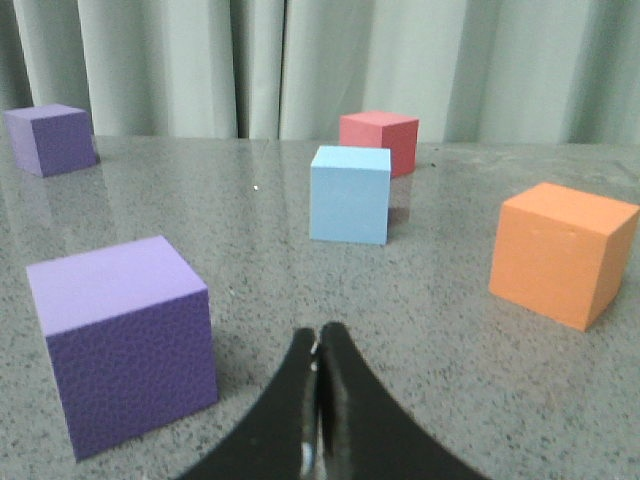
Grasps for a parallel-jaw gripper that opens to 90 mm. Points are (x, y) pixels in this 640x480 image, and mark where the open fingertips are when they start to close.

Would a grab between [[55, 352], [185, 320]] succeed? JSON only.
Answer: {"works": false, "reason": "too_narrow"}

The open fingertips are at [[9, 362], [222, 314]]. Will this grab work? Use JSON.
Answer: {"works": true}

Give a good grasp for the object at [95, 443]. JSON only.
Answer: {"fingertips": [[17, 368], [212, 308]]}

